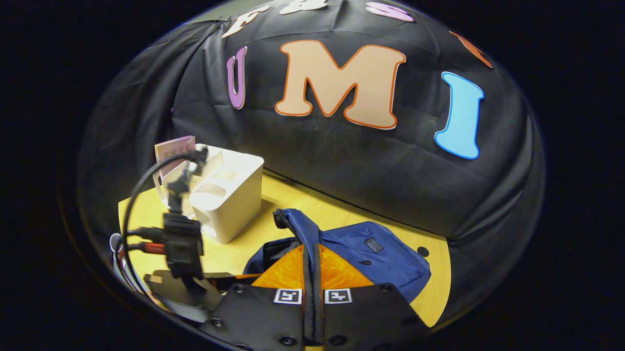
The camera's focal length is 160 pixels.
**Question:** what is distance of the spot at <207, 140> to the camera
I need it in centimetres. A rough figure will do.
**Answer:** 67 centimetres

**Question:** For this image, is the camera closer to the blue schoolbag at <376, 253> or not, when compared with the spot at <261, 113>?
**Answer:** yes

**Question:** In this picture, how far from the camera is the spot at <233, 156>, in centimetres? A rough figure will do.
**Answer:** 46 centimetres

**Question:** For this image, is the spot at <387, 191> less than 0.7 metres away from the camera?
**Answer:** yes

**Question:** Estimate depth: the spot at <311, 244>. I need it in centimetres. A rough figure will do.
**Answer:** 13 centimetres

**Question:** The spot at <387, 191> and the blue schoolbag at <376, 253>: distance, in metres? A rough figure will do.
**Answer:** 0.23 metres

